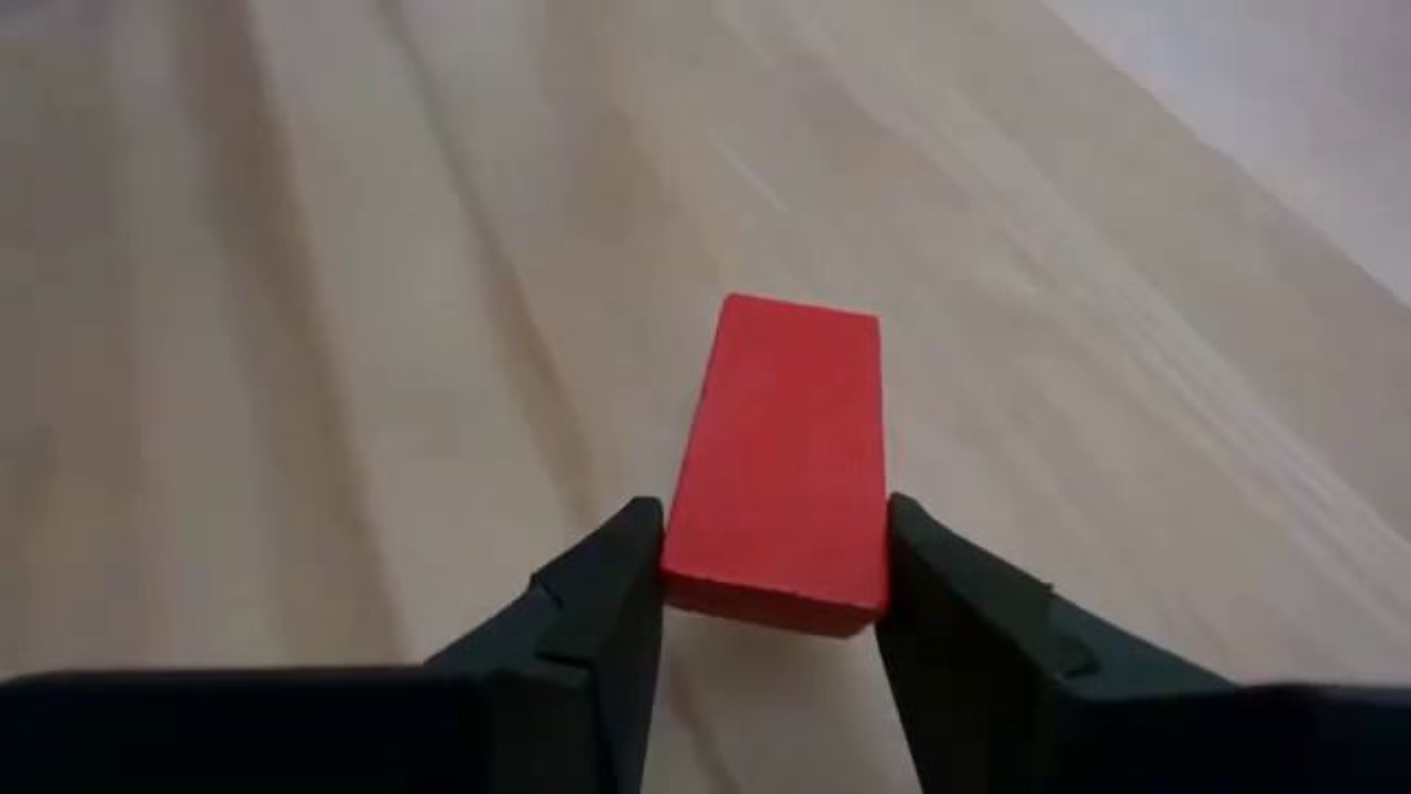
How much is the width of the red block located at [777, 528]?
Around 29 mm

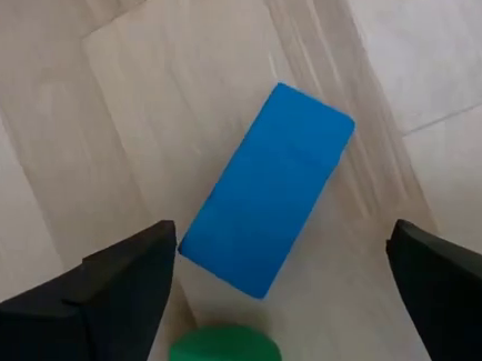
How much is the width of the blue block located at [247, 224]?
Around 29 mm

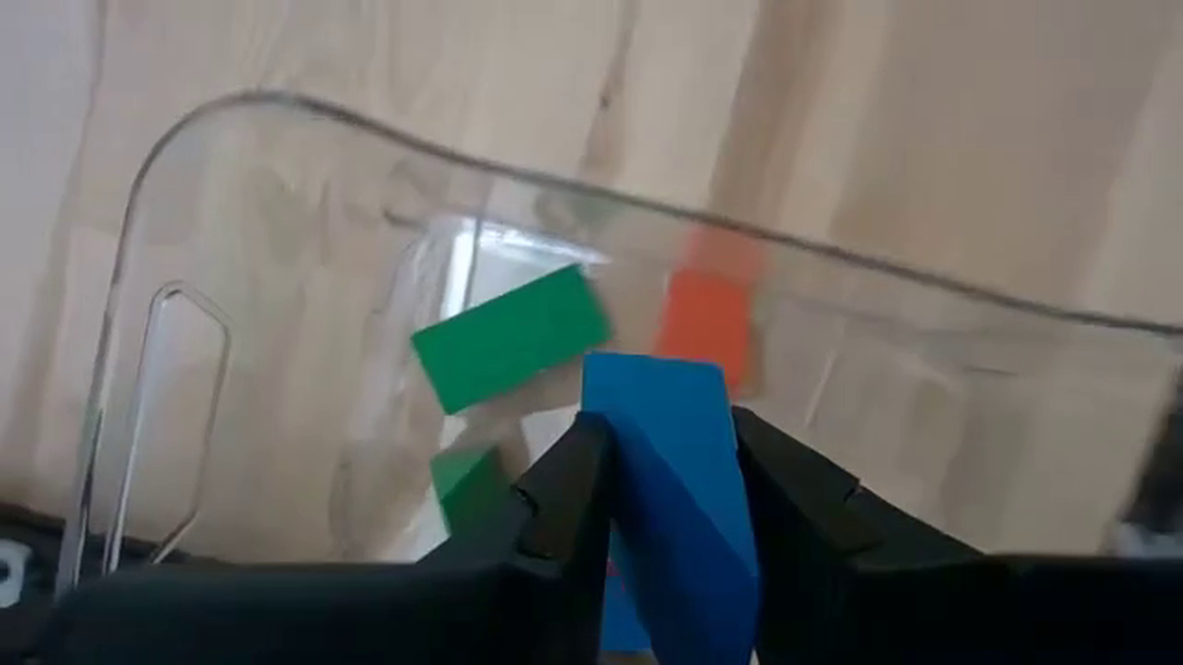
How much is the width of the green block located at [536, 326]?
Around 30 mm

